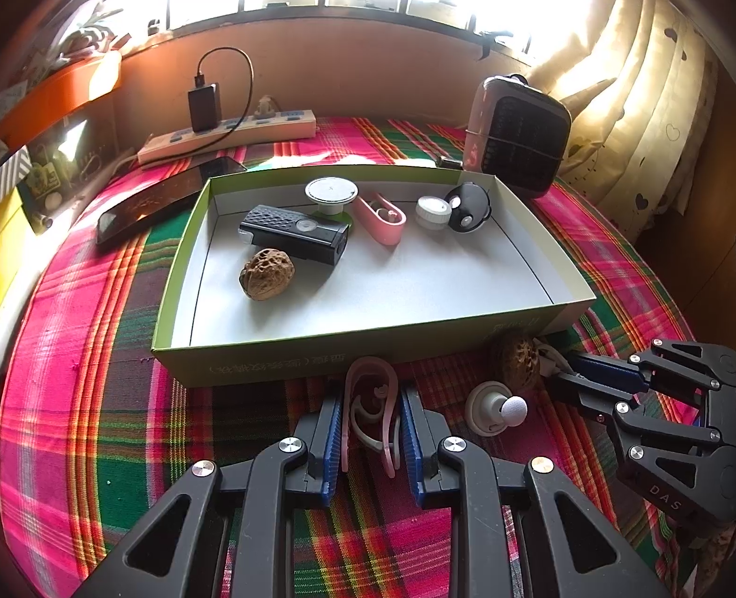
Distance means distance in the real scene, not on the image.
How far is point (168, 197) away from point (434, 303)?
24.2 centimetres

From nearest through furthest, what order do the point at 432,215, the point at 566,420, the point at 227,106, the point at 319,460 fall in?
the point at 319,460
the point at 566,420
the point at 432,215
the point at 227,106

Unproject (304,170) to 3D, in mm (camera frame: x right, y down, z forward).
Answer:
(-46, -94, 194)

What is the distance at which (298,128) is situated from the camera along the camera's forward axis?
1.061 feet

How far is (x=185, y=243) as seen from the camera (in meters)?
0.13

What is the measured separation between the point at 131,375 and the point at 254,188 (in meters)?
0.15

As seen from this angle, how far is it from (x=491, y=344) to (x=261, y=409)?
4.75 inches

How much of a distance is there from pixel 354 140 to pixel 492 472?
388 millimetres

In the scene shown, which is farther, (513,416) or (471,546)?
(513,416)

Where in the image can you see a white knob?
(494, 409)

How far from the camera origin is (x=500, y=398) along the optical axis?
0.369 ft

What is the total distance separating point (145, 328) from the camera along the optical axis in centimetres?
13.4

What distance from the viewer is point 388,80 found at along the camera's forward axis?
412 mm

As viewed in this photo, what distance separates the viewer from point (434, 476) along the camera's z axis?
0.07m

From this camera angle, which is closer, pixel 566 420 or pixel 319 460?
pixel 319 460

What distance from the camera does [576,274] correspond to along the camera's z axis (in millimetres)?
157

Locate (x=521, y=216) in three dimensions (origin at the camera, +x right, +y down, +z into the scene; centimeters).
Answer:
(12.3, -6.8, 20.4)

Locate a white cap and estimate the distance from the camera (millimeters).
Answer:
[432,210], 200 millimeters

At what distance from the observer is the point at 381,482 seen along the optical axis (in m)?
0.10

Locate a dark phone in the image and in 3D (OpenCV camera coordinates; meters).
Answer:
(158,208), at (-0.181, -0.081, 0.194)

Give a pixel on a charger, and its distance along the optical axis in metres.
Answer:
[204,108], 0.274 metres

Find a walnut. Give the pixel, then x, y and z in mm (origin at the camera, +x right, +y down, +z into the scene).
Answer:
(265, 272), at (-51, -13, 139)

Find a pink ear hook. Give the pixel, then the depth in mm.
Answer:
(370, 399), 121 mm
